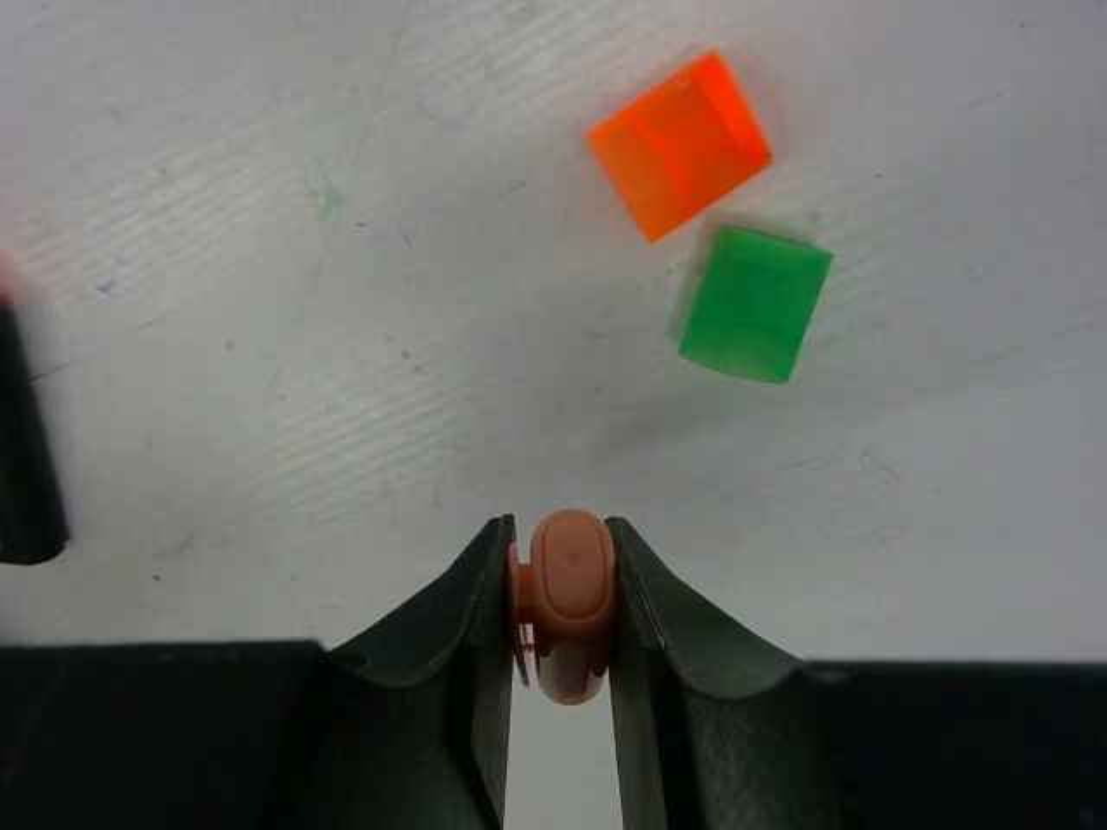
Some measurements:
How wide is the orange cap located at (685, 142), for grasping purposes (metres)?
0.030 metres, roughly.
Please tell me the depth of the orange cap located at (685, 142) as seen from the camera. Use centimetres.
Close to 13.6 centimetres.
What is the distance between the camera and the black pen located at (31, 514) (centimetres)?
It's 18.3 centimetres away.
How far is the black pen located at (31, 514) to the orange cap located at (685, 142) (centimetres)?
Looks like 19.4 centimetres.
